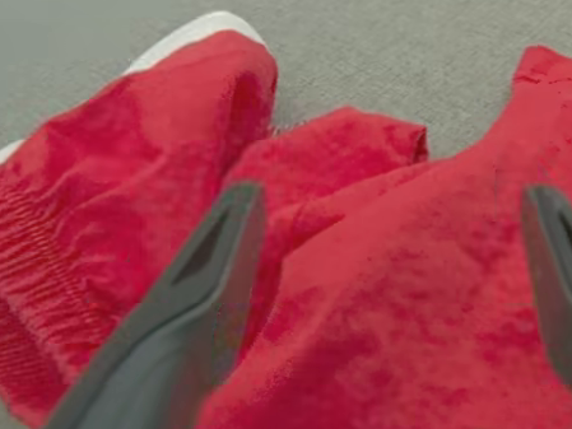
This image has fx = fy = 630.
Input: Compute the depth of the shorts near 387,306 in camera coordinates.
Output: Close to 15.5 centimeters.
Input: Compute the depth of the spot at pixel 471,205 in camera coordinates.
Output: Close to 16.4 centimeters.
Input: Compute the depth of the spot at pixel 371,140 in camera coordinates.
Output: Close to 20.1 centimeters.
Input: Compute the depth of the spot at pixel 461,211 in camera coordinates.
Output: Close to 16.3 centimeters.
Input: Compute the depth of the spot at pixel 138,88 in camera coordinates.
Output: Close to 18.4 centimeters.
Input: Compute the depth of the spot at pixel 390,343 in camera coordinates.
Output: Close to 15.4 centimeters.
